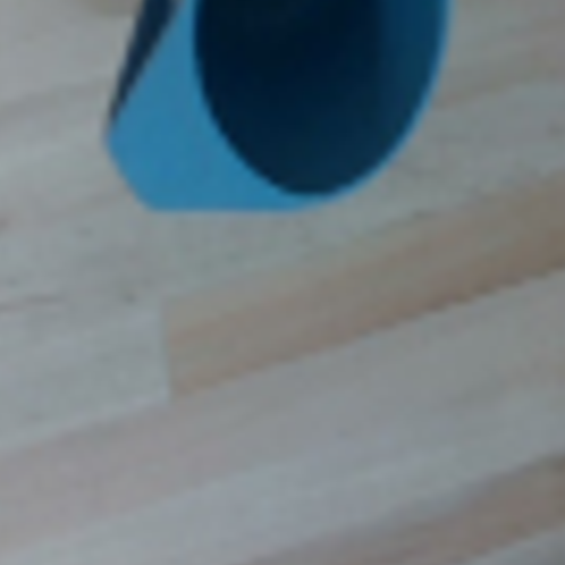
Work out how far pixel (493, 37) is from the camera's viewpoint. (Unit: inches)
16.8 inches
From where the camera stands, is the blue plastic cup @ (290, 21) or pixel (476, 425) closer?
the blue plastic cup @ (290, 21)
